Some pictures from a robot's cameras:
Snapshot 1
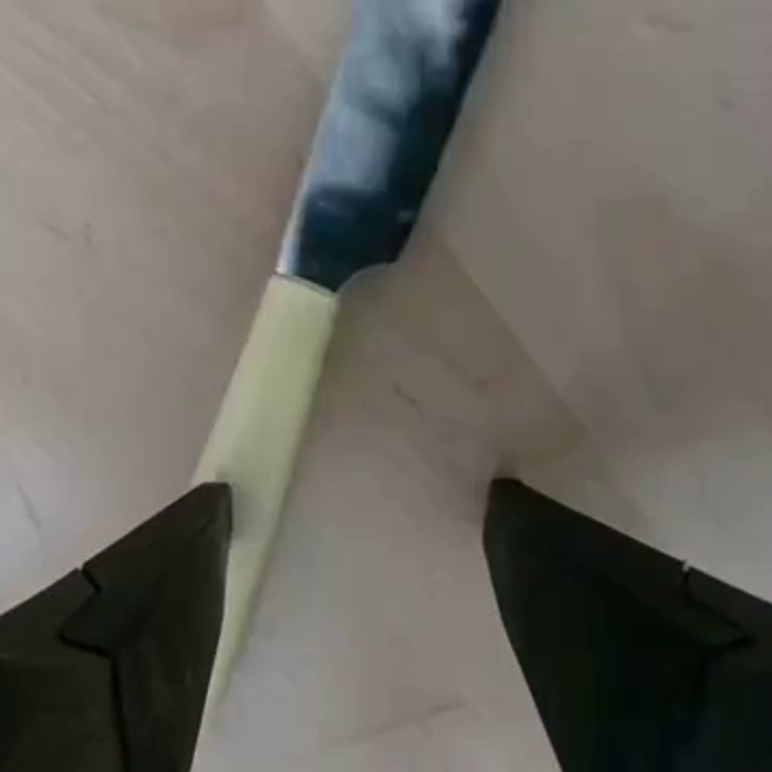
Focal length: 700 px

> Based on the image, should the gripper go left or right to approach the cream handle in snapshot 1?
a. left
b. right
a. left
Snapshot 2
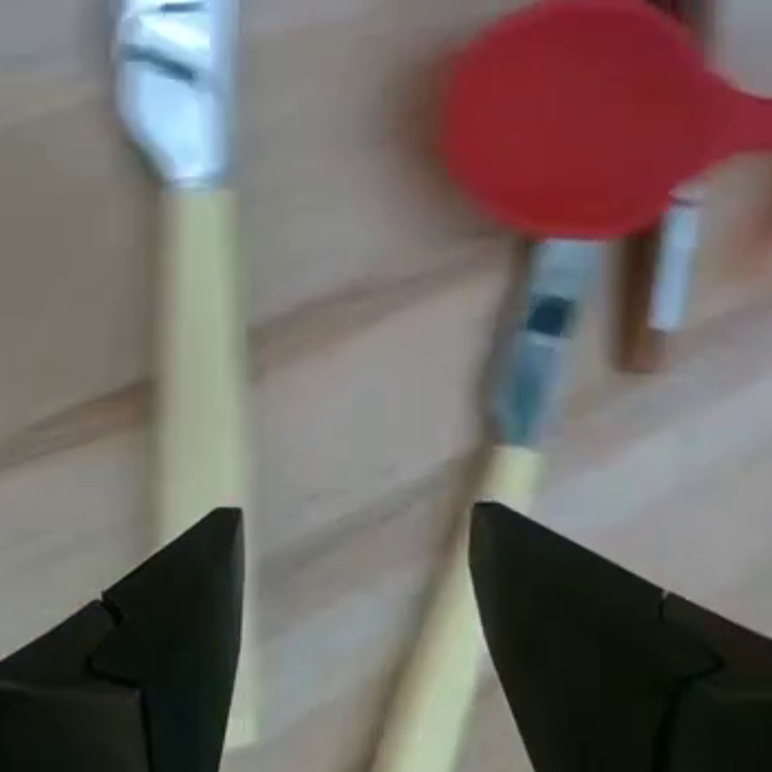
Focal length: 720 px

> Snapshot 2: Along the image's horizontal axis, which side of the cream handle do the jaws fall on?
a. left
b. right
b. right
